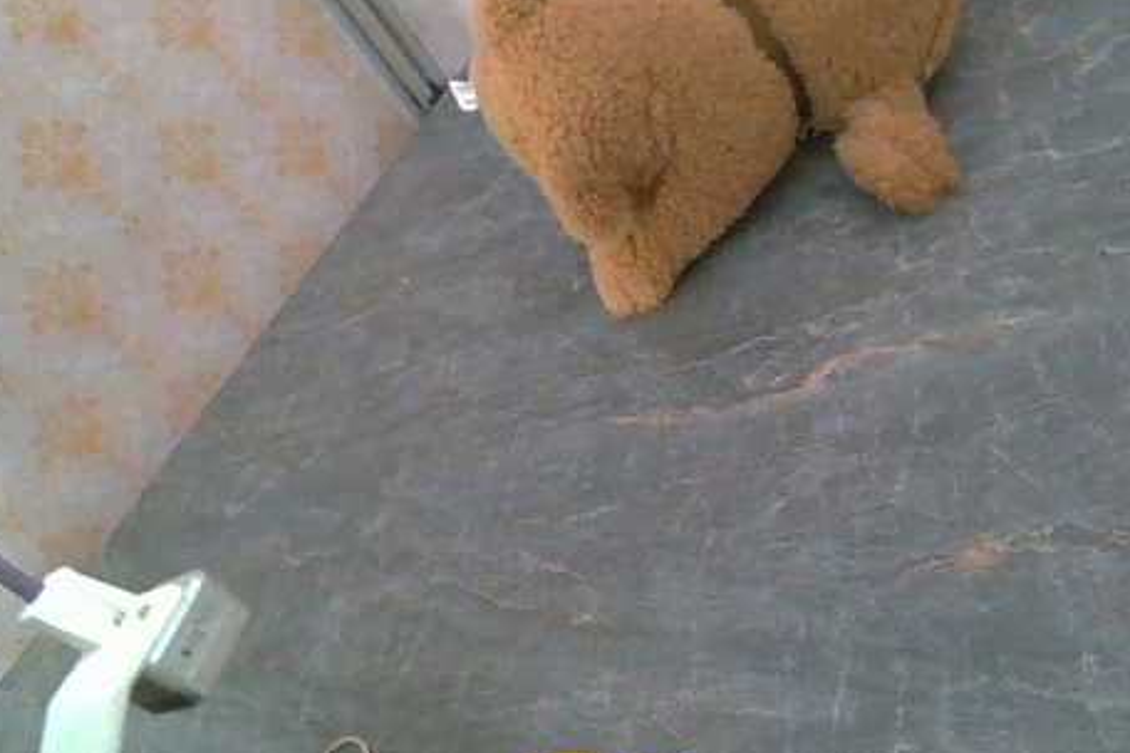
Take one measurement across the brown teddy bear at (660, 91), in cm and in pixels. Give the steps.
Actual span ≈ 22.7 cm
Endpoints: (498, 141), (961, 1)
Span in the image = √((961 - 498)² + (141 - 1)²) = 484 px
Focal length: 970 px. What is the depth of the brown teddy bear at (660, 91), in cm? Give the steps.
Distance from the camera = focal length · actual span / span in the image = 970 · 22.7 / 484 = 45.5 cm
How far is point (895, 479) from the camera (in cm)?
36.7
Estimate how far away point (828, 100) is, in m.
0.459
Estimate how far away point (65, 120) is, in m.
0.650
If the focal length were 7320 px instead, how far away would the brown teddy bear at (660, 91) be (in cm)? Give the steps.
Distance from the camera = focal length · actual span / span in the image = 7320 · 22.7 / 484 = 343.3 cm
